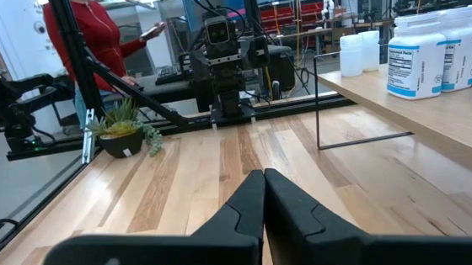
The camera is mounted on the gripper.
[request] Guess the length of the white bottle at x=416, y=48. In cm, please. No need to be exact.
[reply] 9
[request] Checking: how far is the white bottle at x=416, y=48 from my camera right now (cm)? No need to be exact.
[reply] 27
